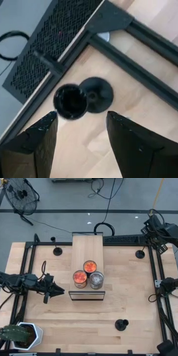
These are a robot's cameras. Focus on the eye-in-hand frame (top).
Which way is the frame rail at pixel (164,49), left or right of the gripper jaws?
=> right
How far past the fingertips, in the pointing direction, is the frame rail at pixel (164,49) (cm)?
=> 17.0cm
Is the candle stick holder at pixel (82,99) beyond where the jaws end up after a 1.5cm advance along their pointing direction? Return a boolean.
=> true
